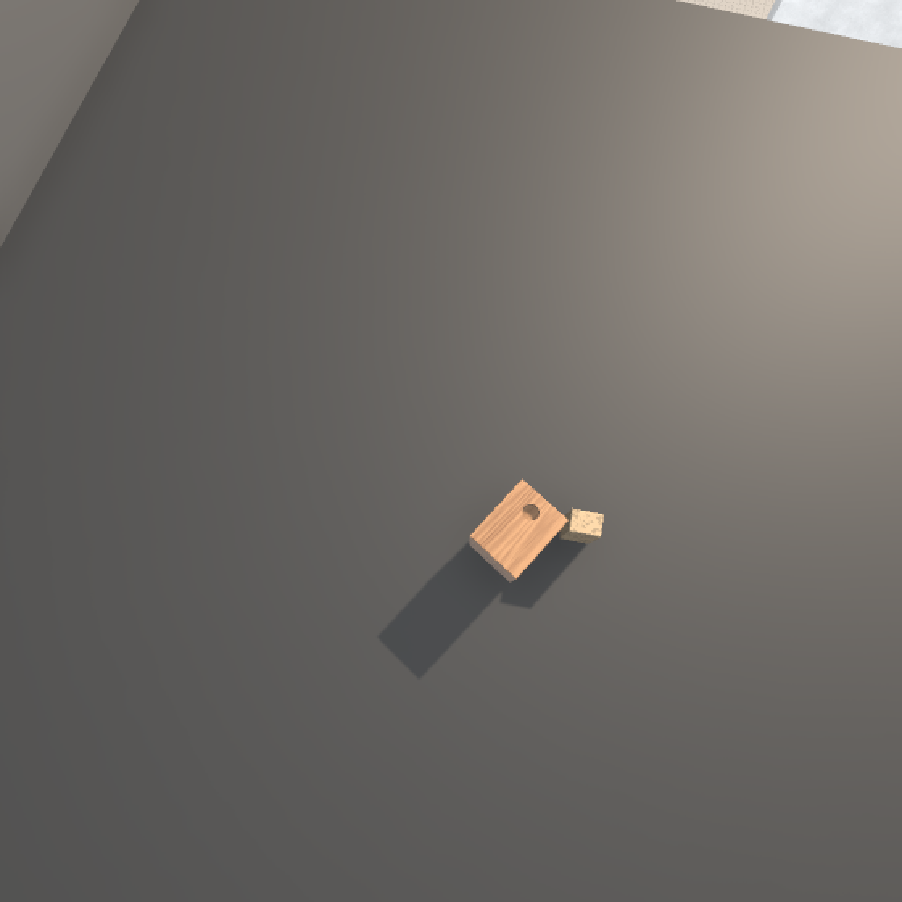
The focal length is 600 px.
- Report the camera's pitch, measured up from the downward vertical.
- About 14°.
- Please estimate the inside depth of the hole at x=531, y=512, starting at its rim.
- About 0.6cm.
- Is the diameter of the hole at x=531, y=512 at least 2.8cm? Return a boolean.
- False
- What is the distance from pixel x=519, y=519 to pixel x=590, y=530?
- About 6.2cm.
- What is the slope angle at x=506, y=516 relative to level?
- About 0°.
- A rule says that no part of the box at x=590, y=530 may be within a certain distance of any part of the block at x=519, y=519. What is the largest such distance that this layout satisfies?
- About 0.4cm.
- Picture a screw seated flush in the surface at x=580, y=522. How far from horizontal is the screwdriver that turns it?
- About 88°.
